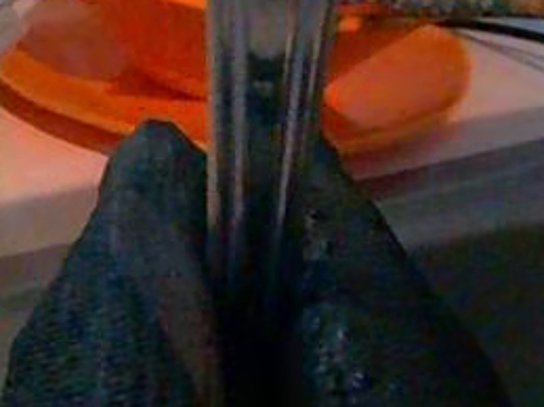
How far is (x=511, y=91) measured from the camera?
16.33 inches

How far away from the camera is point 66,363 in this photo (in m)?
0.062

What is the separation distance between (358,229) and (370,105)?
0.905 ft

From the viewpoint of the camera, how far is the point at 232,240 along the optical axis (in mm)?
71

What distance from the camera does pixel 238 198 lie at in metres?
0.069

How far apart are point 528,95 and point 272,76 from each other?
0.373m

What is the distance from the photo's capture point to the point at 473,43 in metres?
0.463

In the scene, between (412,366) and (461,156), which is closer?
(412,366)

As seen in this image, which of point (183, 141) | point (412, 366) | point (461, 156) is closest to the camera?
point (412, 366)

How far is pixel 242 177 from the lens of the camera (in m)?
0.068

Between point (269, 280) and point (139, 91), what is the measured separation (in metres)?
0.277

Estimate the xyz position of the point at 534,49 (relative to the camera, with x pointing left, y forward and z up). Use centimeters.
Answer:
(-14.0, 46.7, 8.4)

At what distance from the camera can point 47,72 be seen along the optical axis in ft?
1.111

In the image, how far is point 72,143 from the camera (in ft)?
1.009

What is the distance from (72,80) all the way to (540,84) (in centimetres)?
23.2

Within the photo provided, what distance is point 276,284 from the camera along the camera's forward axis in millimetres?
73

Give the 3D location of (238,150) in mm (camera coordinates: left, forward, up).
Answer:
(3, 67, 4)

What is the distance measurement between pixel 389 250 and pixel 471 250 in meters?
0.239

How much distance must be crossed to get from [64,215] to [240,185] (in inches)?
8.24

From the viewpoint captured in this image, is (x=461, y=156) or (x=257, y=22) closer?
(x=257, y=22)

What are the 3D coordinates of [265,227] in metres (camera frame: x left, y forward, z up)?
(0.001, 0.070, -0.002)

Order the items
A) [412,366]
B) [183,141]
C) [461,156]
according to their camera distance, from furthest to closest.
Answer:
1. [461,156]
2. [183,141]
3. [412,366]
